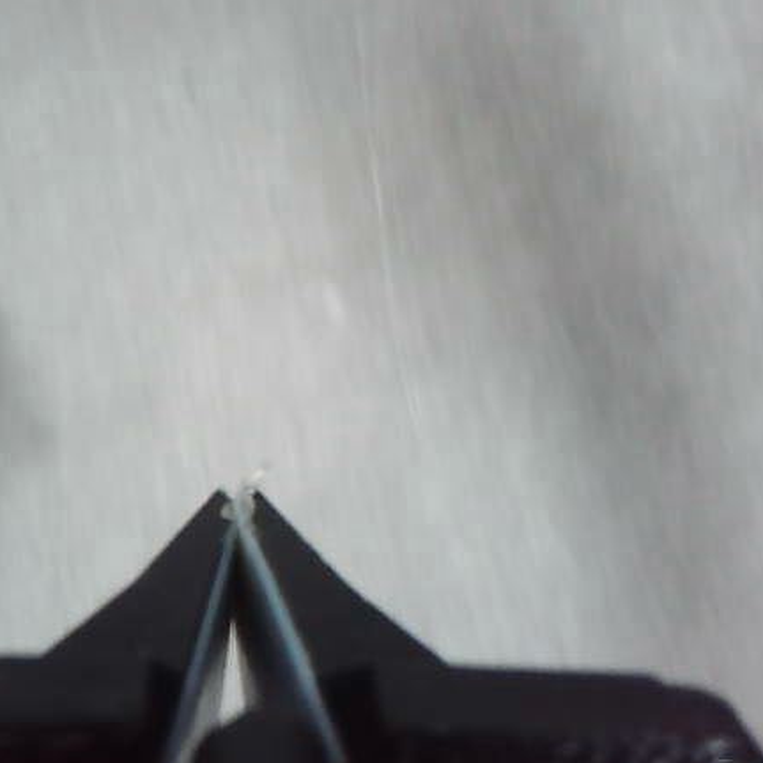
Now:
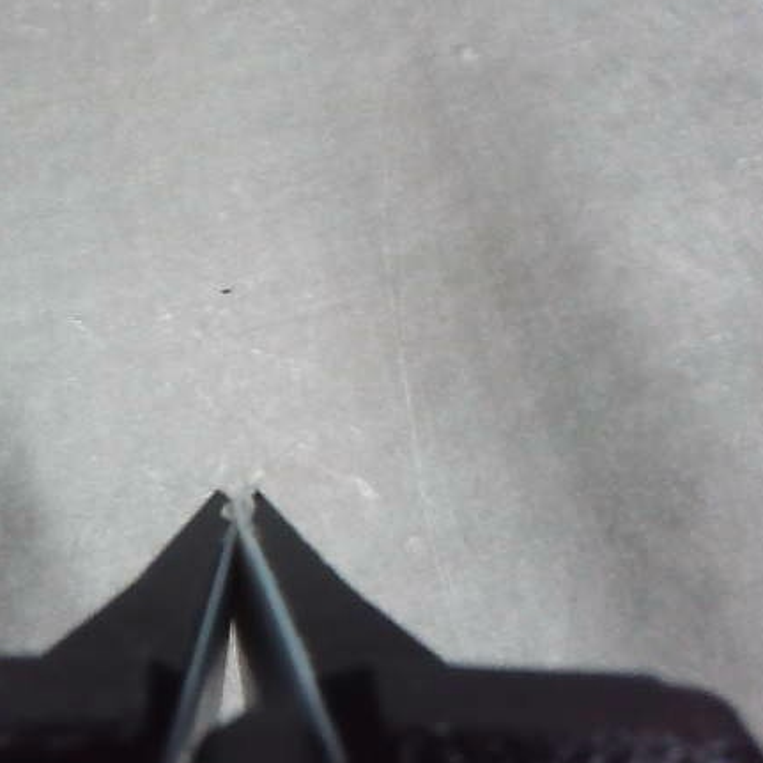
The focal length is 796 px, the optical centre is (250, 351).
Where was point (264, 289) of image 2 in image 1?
[238, 83]
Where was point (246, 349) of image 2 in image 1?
[218, 151]
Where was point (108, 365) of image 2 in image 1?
[67, 168]
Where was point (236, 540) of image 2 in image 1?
on the gripper
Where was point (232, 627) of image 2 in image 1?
on the gripper
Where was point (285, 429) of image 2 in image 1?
[260, 237]
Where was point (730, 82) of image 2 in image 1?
out of view
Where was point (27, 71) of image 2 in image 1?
out of view
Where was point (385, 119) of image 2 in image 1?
out of view
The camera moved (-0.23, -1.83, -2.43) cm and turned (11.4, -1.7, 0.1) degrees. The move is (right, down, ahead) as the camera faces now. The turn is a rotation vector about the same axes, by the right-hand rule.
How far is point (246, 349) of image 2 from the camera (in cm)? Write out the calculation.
Match in image 1: (218, 151)
Lens distortion: small
Corrected for the turn = (218, 151) rotated by (-11.4, 1.7, -0.1) degrees = (242, 314)
Parallax in y = 314 - 349 = -35 px
Pixels from centre = 314 - 351 = -37 px
Depth = (focal length * move down - pixels from centre * move ahead) / parallax = (796 * (-1.83) - (-37) * (-2.43)) / (-35) = (-1456.68 - 89.91) / (-35) = -1546.59 / (-35) = 44.2 cm
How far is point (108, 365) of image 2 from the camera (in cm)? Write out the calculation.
Match in image 1: (67, 168)
Lens distortion: small
Corrected for the turn = (67, 168) rotated by (-11.4, 1.7, -0.1) degrees = (96, 330)
Parallax in y = 330 - 365 = -35 px
Pixels from centre = 330 - 351 = -21 px
Depth = (focal length * move down - pixels from centre * move ahead) / parallax = (796 * (-1.83) - (-21) * (-2.43)) / (-35) = (-1456.68 - 51.03) / (-35) = -1507.71 / (-35) = 43.1 cm
